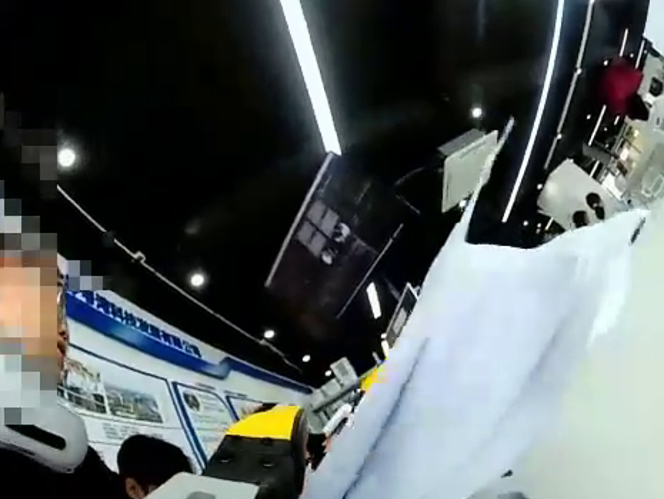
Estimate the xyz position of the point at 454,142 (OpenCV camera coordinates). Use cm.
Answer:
(138.7, -126.5, 311.5)

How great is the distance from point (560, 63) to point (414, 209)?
486.8cm

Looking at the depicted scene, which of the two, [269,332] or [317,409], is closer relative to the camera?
[269,332]

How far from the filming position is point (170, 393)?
1735mm

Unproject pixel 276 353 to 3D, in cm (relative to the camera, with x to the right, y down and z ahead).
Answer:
(-90.8, 164.4, 453.6)

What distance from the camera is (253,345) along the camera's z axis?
4.03m

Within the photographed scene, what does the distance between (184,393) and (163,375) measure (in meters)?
0.23

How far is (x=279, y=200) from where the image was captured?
281.3cm

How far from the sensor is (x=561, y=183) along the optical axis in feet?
17.02

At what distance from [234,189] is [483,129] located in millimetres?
3101

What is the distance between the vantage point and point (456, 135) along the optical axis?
3240 mm

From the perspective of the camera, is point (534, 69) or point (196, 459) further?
point (534, 69)

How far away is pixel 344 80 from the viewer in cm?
224.1

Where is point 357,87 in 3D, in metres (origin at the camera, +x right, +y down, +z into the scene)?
(0.197, -1.409, 2.341)

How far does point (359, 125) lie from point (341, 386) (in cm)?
396.5

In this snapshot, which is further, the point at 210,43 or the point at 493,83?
the point at 493,83

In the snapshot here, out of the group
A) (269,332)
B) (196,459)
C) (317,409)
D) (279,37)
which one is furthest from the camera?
(317,409)

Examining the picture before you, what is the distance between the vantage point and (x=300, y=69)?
159.6 cm

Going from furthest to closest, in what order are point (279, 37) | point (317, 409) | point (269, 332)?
point (317, 409) → point (269, 332) → point (279, 37)

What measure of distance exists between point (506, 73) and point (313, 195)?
11.433 ft

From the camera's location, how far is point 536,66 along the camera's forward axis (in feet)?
9.35

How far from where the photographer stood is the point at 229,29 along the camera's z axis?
5.192ft

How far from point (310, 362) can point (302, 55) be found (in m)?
5.08
